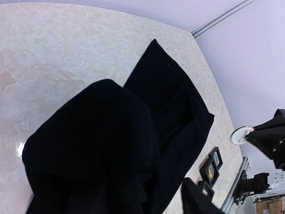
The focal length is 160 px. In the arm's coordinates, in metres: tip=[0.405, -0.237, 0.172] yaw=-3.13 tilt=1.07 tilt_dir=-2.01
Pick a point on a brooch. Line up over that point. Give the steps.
Brooch: at (240, 135)
Where the gripper would land: (76, 179)
Offset right in the image ~ 0.186 m
Offset up in the image ~ 0.060 m
Image right, in the arm's axes = (cos(yaw), sin(yaw)) = (cos(-3.13), sin(-3.13)) = (-1.000, -0.012)
Image up, in the arm's axes = (-sin(yaw), cos(yaw)) = (0.012, -1.000)
Move = offset right * image right + offset up * image up = 0.186 * (-1.000, -0.012) + 0.060 * (0.012, -1.000) = (-0.185, -0.062) m
Target = tip + move = (0.405, -0.237) + (-0.185, -0.062) = (0.220, -0.299) m
Distance to move = sqrt((-0.185)**2 + (-0.062)**2) = 0.195 m
Already lined up (within 0.02 m)? 0.195 >= 0.02, so no
